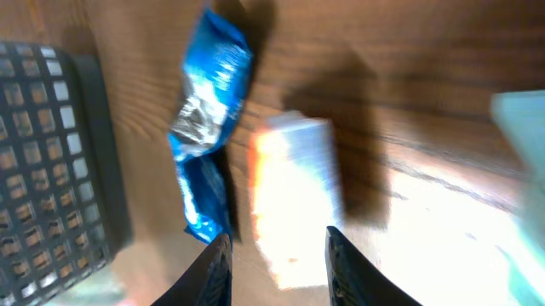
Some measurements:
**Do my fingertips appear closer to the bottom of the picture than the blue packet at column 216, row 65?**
yes

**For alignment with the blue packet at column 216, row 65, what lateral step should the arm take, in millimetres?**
left 30

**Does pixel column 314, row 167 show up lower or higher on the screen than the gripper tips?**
higher

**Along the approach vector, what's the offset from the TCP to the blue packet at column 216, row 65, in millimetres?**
87

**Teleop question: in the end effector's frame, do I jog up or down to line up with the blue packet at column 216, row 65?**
up

